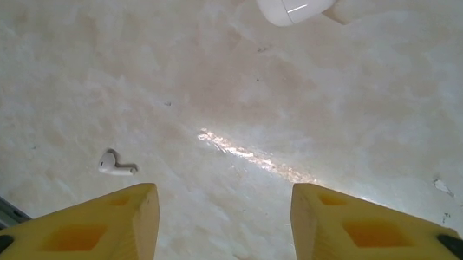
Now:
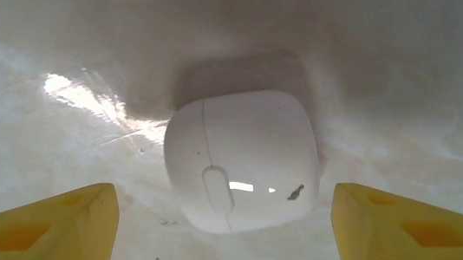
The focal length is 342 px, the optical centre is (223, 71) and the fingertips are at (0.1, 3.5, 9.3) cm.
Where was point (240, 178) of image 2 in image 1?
out of view
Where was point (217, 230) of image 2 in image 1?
[282, 22]
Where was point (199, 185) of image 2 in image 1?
out of view
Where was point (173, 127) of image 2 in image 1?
out of view
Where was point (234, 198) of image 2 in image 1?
out of view
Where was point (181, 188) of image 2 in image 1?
out of view
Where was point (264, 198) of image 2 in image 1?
out of view
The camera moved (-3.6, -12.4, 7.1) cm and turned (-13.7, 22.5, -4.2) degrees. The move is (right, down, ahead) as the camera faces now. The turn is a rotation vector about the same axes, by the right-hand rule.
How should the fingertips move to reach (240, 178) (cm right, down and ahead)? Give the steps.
Same point in image 1: out of view, so can't triangulate
Depth ≈ 9.6 cm
Right of the camera = (x - centre x) · depth / focal length = (240 - 223) · 9.6 / 342 = 0.5 cm
Down from the camera = (y - centre y) · depth / focal length = (178 - 71) · 9.6 / 342 = 3.0 cm
From the fingertips = (right, down, depth) - fingertips = (0.5, 3.0, 9.6) - (0.1, 3.5, 9.3) = (0.4, -0.5, 0.3) cm
If I closed now, would that point be between the fingertips? yes
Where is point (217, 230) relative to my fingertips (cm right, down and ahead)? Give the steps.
Same point in image 1: (282, 22)
Lens distortion: small
With the camera's turn undone = (282, 22) rotated by (13.7, -22.5, 4.2) degrees = (152, -68)
Disparity in y = -68 - 230 = -298 px
Pixels from centre = -68 - 71 = -139 px
Depth = (focal length · move down - pixels from centre · move ahead) / disparity = (342 · (-12.4) - (-139) · 7.1) / (-298) = (-4240.8 - (-986.9)) / (-298) = -3253.9 / (-298) = 10.9 cm
Right of the camera = (x - centre x) · depth / focal length = (217 - 223) · 10.9 / 342 = -0.2 cm
Down from the camera = (y - centre y) · depth / focal length = (230 - 71) · 10.9 / 342 = 5.1 cm
From the fingertips = (right, down, depth) - fingertips = (-0.2, 5.1, 10.9) - (0.1, 3.5, 9.3) = (-0.3, 1.6, 1.6) cm
If I closed now, would that point be between the fingertips? no
